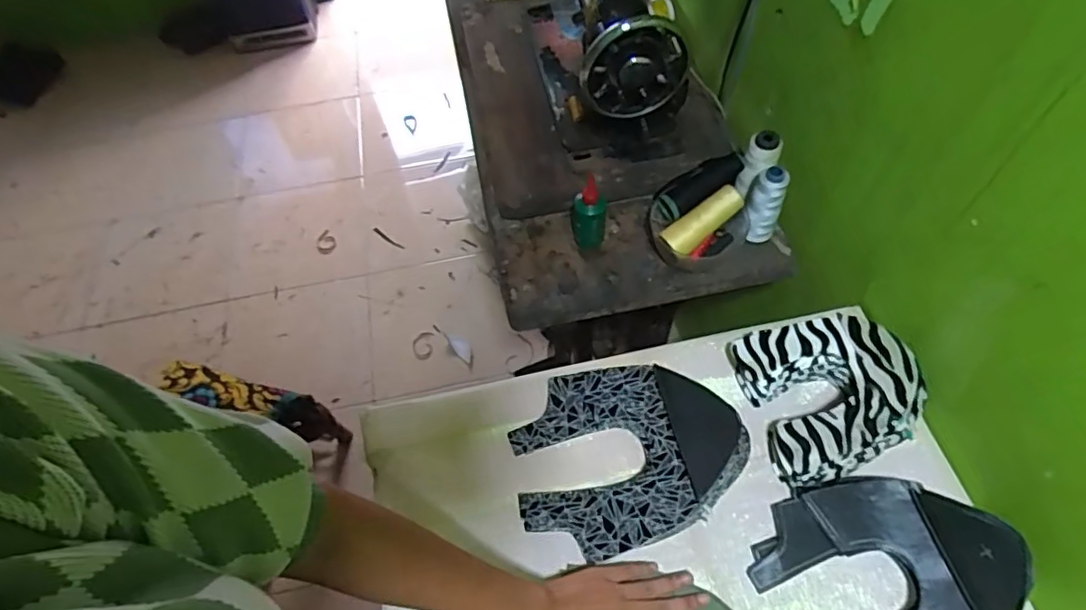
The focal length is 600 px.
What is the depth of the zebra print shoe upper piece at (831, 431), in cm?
65.7
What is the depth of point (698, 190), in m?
0.768
